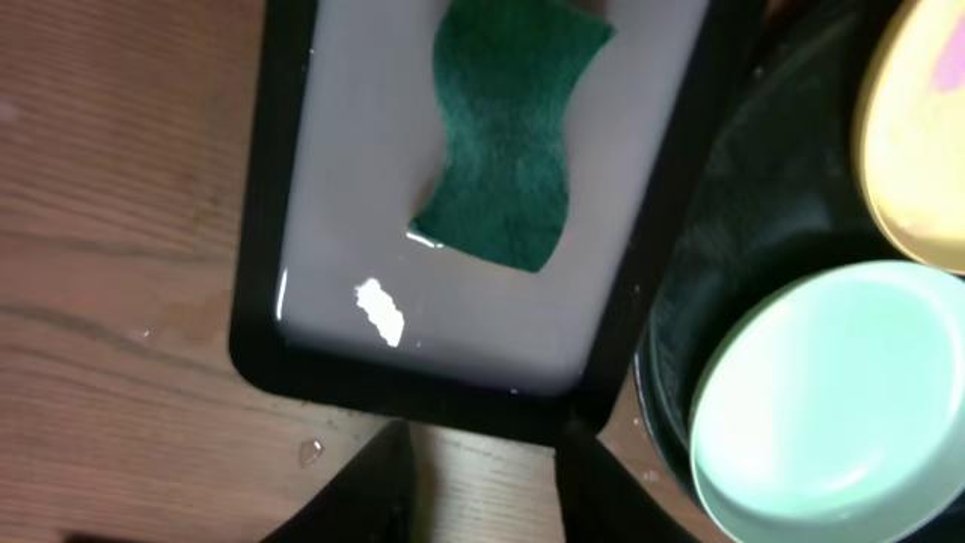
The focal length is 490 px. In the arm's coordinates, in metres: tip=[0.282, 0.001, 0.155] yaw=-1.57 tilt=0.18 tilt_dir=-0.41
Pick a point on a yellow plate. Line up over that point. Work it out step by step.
Yellow plate: pixel (909, 127)
Going straight down, the gripper lands at: (462, 261)
Gap right in the picture ≈ 0.219 m
Gap up in the picture ≈ 0.062 m
Picture right, in the arm's axes = (cos(yaw), sin(yaw)) = (cos(-1.57), sin(-1.57)) = (0.001, -1.000)
Picture up, in the arm's axes = (-sin(yaw), cos(yaw)) = (1.000, 0.001)
Move = gap right × picture right + gap up × picture up = 0.219 × (0.001, -1.000) + 0.062 × (1.000, 0.001) = (0.062, -0.219) m
Target = tip + move = (0.282, 0.001) + (0.062, -0.219) = (0.344, -0.218) m
Distance to move = √(0.062² + (-0.219)²) = 0.228 m
Lined up before the move (within 0.02 m)? 0.228 ≥ 0.02, so no
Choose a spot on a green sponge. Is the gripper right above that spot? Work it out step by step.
Green sponge: pixel (517, 46)
Going straight down, the gripper lands at: (462, 261)
Gap right in the picture ≈ 0.022 m
Gap up in the picture ≈ 0.091 m
Picture right, in the arm's axes = (cos(yaw), sin(yaw)) = (cos(-1.57), sin(-1.57)) = (0.001, -1.000)
Picture up, in the arm's axes = (-sin(yaw), cos(yaw)) = (1.000, 0.001)
Move = gap right × picture right + gap up × picture up = 0.022 × (0.001, -1.000) + 0.091 × (1.000, 0.001) = (0.091, -0.022) m
Target = tip + move = (0.282, 0.001) + (0.091, -0.022) = (0.373, -0.021) m
Distance to move = √(0.091² + (-0.022)²) = 0.094 m
Lined up (within 0.02 m)? 0.094 ≥ 0.02, so no
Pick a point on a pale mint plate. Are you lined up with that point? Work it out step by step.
Pale mint plate: pixel (830, 424)
Going straight down, the gripper lands at: (462, 261)
Gap right in the picture ≈ 0.221 m
Gap up in the picture ≈ -0.108 m
Picture right, in the arm's axes = (cos(yaw), sin(yaw)) = (cos(-1.57), sin(-1.57)) = (0.001, -1.000)
Picture up, in the arm's axes = (-sin(yaw), cos(yaw)) = (1.000, 0.001)
Move = gap right × picture right + gap up × picture up = 0.221 × (0.001, -1.000) + (-0.108) × (1.000, 0.001) = (-0.108, -0.221) m
Target = tip + move = (0.282, 0.001) + (-0.108, -0.221) = (0.174, -0.220) m
Distance to move = √((-0.108)² + (-0.221)²) = 0.246 m
Lined up (within 0.02 m)? 0.246 ≥ 0.02, so no
